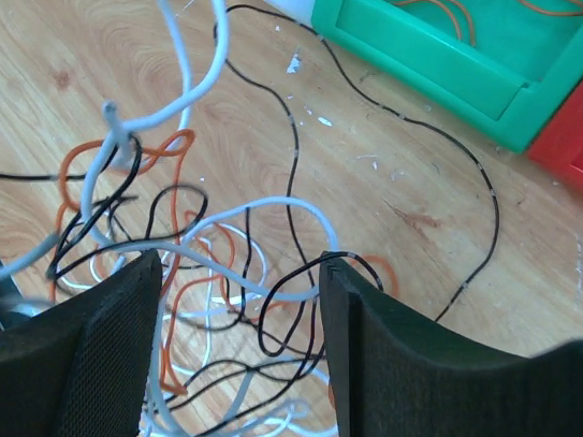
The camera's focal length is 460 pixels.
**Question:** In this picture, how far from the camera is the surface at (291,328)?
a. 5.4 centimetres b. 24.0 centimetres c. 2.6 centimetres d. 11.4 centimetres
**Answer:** b.

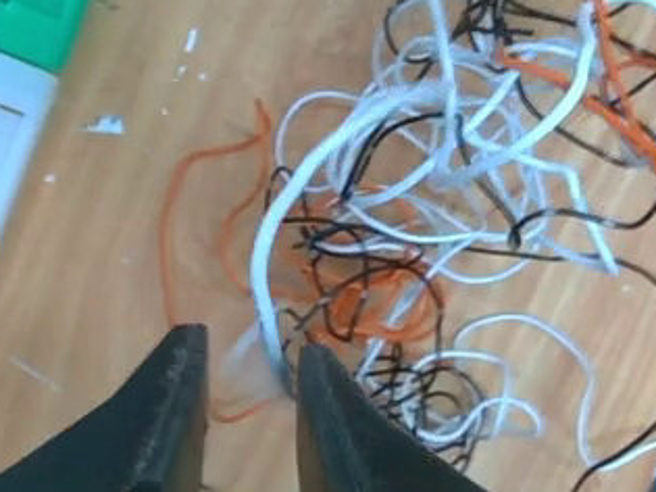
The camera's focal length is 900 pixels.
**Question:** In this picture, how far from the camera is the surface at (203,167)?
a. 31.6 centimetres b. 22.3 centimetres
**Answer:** a.

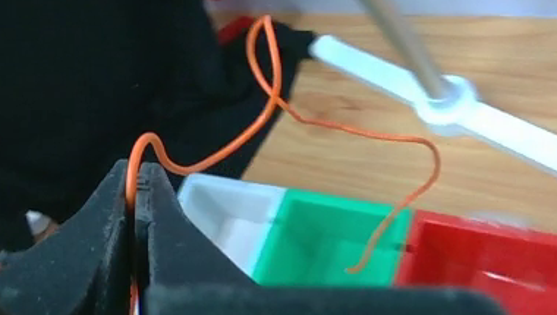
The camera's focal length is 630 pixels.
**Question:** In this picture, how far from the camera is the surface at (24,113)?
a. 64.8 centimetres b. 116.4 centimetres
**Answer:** a.

